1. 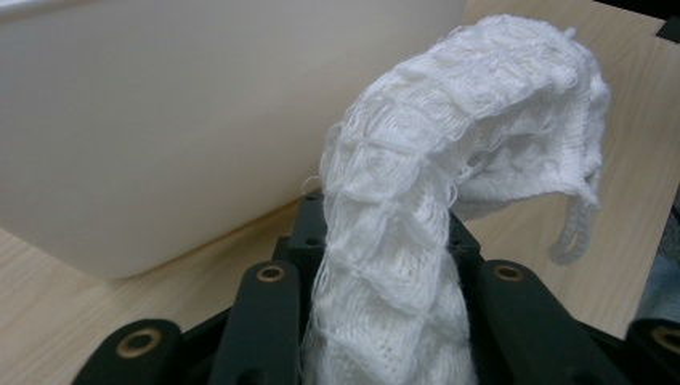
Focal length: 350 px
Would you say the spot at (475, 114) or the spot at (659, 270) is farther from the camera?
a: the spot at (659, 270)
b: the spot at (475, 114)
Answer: a: the spot at (659, 270)
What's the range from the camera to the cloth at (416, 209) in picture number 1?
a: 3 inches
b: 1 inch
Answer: a: 3 inches
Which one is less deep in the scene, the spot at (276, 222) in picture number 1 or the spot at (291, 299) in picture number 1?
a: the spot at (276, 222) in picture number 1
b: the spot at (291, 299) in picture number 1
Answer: b: the spot at (291, 299) in picture number 1
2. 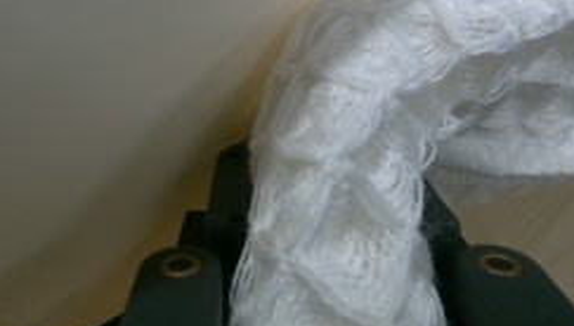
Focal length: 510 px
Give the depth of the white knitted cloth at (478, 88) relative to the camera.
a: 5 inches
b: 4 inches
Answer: b: 4 inches
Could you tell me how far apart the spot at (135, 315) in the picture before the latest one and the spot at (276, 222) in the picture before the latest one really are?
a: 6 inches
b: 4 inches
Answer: b: 4 inches
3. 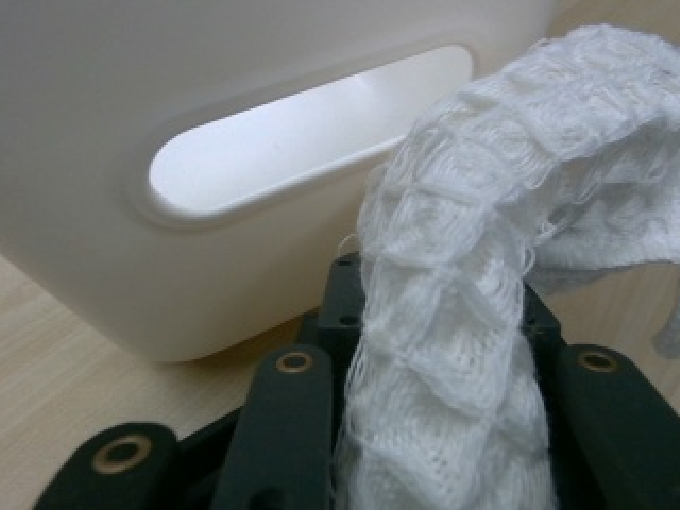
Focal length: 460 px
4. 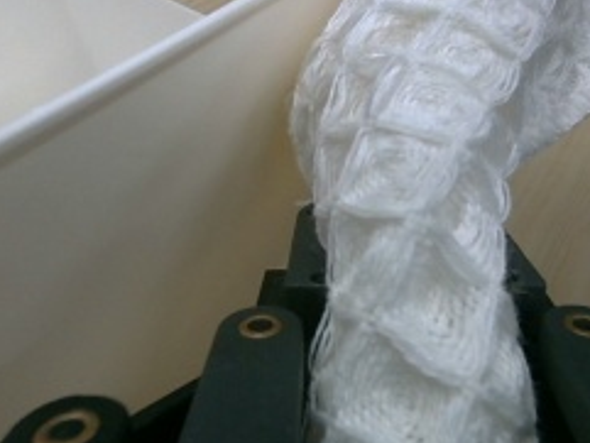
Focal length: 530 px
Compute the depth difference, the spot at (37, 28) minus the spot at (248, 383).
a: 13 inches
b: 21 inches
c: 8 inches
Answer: c: 8 inches
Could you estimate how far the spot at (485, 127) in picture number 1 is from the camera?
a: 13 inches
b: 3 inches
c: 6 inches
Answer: b: 3 inches
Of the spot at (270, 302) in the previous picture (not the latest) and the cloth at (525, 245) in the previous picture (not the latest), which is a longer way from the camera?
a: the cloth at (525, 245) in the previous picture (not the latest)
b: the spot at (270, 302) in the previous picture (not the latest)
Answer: b: the spot at (270, 302) in the previous picture (not the latest)
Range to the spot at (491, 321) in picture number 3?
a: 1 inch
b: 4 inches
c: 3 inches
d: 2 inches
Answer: c: 3 inches
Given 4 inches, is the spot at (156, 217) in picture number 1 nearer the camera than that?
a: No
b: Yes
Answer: a: No
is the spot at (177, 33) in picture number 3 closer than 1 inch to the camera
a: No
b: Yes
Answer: a: No
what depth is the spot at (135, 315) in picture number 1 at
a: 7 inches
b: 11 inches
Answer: a: 7 inches
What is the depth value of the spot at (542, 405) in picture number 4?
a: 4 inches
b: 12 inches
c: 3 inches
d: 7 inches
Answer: c: 3 inches
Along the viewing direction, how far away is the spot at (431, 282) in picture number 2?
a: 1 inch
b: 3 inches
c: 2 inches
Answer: b: 3 inches
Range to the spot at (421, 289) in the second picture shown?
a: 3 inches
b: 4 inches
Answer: a: 3 inches
